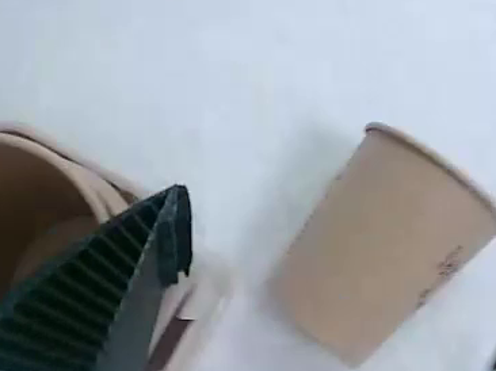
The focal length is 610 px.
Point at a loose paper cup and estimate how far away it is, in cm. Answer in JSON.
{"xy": [392, 241], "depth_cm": 23.9}
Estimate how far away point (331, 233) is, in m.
0.252
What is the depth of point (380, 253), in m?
0.241
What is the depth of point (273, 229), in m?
0.308
